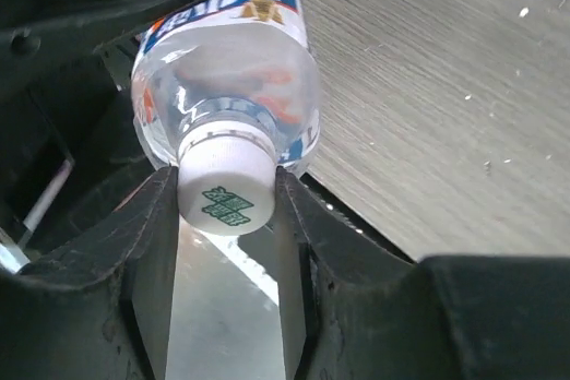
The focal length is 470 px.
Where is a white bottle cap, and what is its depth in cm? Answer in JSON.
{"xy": [225, 147], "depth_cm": 13.4}
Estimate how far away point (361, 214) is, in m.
0.386
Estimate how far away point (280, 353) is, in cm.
47.2
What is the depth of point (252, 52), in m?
0.147
